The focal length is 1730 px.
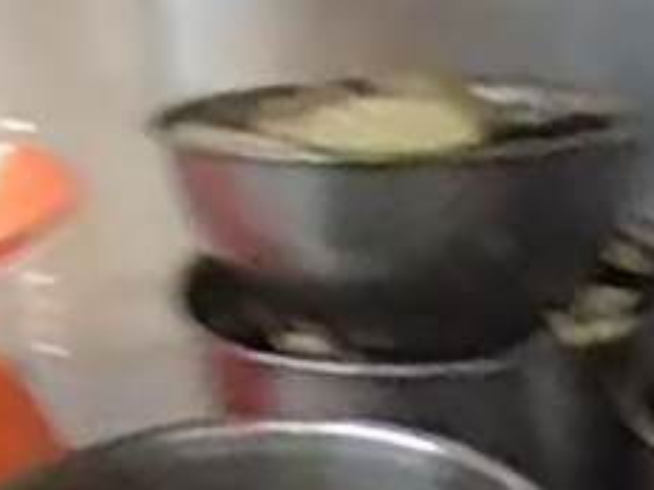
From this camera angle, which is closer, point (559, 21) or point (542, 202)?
point (542, 202)

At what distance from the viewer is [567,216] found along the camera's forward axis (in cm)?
54.5

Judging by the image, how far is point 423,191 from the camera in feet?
1.738

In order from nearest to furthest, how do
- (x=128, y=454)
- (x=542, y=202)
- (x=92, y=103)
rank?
(x=128, y=454), (x=542, y=202), (x=92, y=103)

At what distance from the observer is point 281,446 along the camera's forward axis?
49.5 cm

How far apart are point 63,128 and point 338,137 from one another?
24.3 centimetres

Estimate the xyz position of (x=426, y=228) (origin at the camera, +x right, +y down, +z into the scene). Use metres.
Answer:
(0.031, -0.005, 0.537)

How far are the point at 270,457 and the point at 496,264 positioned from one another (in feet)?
0.345

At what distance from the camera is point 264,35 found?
743mm

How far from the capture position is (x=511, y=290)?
21.92 inches

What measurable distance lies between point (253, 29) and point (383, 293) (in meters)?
0.224

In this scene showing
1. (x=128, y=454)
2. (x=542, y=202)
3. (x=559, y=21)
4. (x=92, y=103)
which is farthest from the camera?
(x=92, y=103)

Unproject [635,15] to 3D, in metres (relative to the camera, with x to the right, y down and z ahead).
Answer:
(0.112, -0.083, 0.635)

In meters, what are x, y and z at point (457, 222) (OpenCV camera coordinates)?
(0.040, -0.007, 0.538)

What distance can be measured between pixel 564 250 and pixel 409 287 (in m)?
0.051

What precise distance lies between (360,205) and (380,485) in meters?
0.100

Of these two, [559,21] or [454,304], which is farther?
[559,21]

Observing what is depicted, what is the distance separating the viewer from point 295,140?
0.502 metres

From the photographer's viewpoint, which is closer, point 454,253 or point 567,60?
point 454,253

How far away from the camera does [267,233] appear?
1.763 ft

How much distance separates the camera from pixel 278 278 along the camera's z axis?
54.9 centimetres

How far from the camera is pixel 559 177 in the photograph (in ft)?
1.761

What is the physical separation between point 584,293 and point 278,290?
107 millimetres
